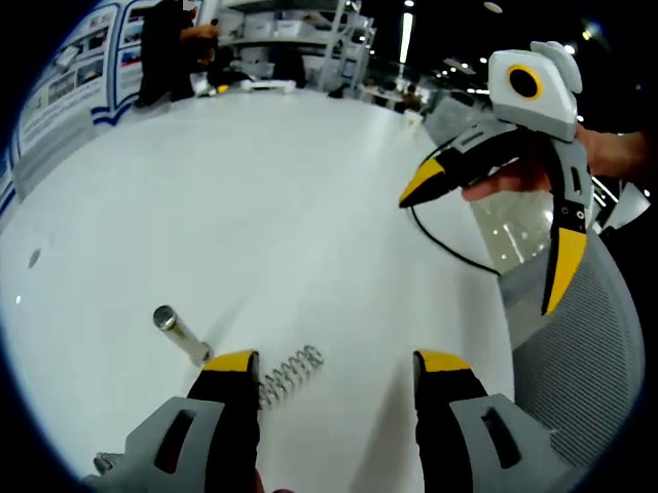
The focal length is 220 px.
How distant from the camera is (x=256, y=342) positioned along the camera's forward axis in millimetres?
123

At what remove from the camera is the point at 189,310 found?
0.407 feet

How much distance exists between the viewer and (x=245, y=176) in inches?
9.84

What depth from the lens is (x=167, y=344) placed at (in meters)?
0.10

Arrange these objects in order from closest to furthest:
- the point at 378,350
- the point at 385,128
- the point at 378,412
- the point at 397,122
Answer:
the point at 378,412 → the point at 378,350 → the point at 385,128 → the point at 397,122

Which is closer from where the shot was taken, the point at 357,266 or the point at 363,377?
the point at 363,377

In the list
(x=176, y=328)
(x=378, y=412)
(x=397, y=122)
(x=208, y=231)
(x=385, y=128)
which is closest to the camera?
(x=176, y=328)

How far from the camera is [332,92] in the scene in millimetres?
1060

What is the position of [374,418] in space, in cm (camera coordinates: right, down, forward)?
(2.6, 10.2, 10.3)

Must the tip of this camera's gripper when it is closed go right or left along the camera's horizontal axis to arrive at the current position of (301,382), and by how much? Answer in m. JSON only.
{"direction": "left", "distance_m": 0.022}

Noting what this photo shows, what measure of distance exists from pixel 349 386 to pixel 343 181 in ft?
0.81

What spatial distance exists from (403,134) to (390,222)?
0.58 metres

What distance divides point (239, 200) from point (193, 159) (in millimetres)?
148

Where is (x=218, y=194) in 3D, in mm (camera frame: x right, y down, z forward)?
(-127, -64, 214)

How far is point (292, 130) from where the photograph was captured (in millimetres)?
409

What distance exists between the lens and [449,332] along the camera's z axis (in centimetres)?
15.7

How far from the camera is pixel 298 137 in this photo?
1.265 feet

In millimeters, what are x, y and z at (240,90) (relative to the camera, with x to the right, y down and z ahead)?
(-496, -863, 858)

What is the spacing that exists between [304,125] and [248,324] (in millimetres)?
475

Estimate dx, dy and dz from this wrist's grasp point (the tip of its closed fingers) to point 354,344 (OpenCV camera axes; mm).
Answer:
(11, 4, 21)

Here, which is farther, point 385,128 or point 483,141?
point 385,128

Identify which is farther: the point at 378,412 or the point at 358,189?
the point at 358,189

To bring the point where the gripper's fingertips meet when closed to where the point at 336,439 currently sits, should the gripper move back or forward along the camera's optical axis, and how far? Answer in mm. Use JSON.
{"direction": "back", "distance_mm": 25}

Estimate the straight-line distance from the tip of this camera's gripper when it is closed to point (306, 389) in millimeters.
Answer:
30

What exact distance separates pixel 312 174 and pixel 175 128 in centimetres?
40.2

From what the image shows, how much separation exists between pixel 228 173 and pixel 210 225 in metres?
0.10

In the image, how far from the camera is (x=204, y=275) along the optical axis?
0.15 m
